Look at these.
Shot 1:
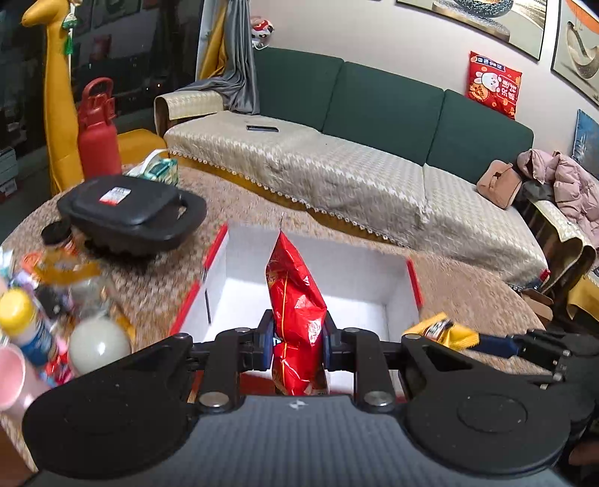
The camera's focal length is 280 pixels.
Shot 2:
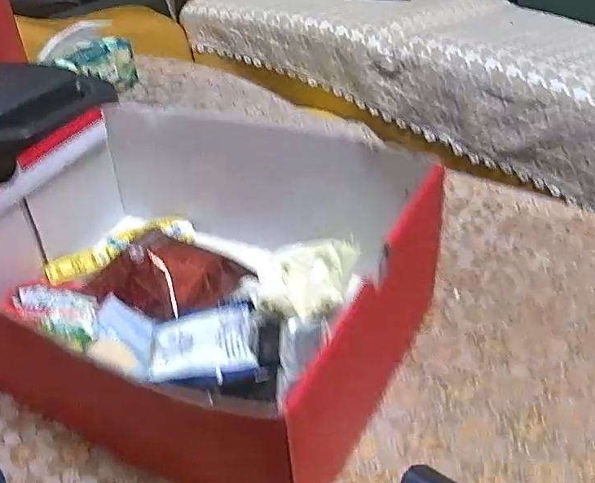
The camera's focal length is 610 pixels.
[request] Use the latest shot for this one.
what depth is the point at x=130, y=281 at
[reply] 39.3 centimetres
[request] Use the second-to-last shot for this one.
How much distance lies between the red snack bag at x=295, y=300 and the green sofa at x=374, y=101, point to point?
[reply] 158.0 centimetres
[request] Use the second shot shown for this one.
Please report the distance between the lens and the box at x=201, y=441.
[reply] 24.5 centimetres
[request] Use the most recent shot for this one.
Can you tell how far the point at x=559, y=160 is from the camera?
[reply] 97.0 centimetres
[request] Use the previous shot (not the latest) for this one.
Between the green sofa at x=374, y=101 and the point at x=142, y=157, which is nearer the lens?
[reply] the point at x=142, y=157
